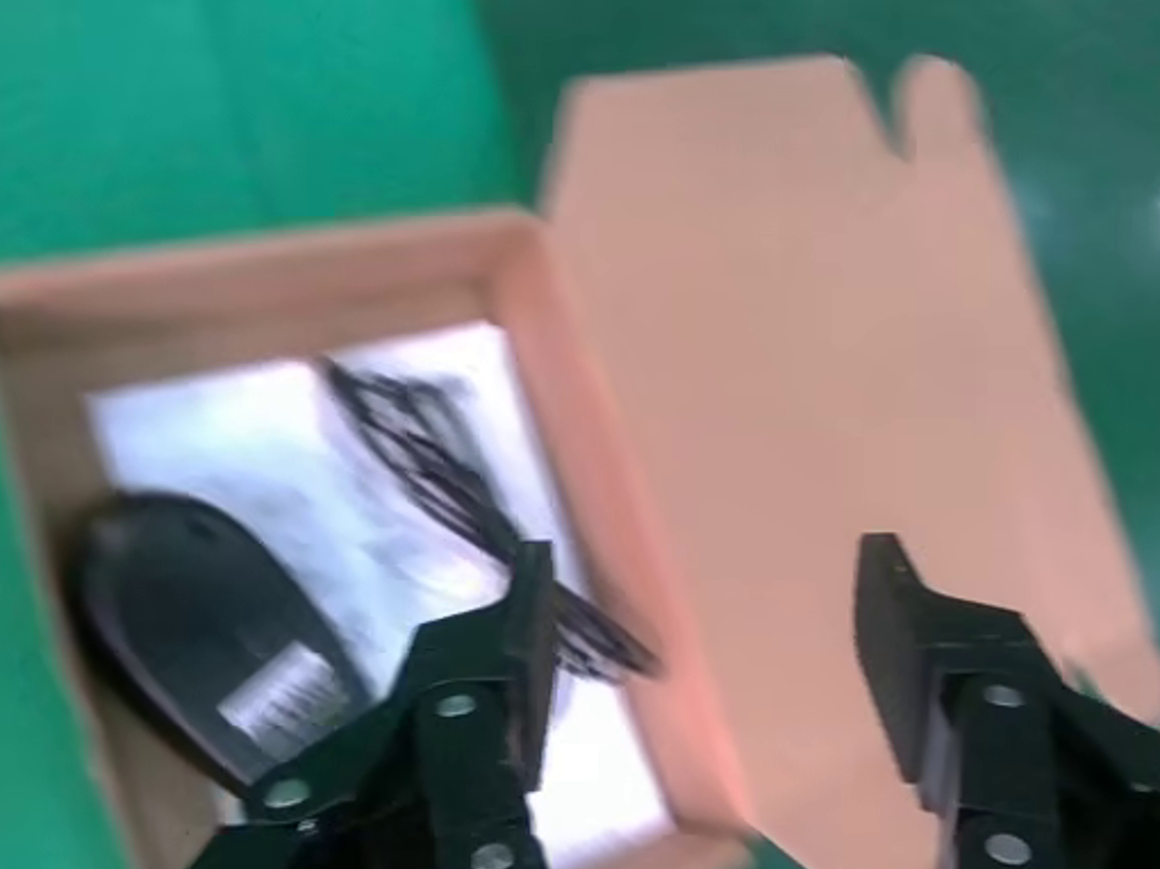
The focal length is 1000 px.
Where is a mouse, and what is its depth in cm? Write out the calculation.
Pixel: (208, 638)
Opposite edges: (129, 699), (282, 567)
Size in pixels = √((282 − 129)² + (699 − 567)²) = 202 px
Actual size ≈ 6.1 cm
Depth = focal length × actual size / size in pixels = 1000 × 6.1 / 202 = 30.2 cm
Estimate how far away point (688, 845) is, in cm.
41.1
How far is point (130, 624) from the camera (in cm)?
30.1
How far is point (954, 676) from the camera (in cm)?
12.2
